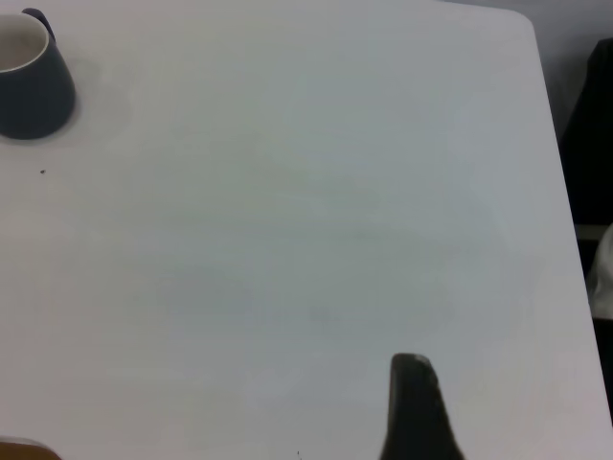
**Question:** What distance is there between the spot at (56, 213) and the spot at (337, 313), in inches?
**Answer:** Roughly 10.6in

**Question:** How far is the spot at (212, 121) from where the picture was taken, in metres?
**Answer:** Roughly 0.601m

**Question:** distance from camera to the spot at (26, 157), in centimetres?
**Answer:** Roughly 56.2cm

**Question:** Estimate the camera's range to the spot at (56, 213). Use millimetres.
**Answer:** Roughly 535mm

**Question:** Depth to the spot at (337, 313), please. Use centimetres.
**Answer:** Roughly 50.6cm

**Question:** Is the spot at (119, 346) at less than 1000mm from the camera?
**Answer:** Yep

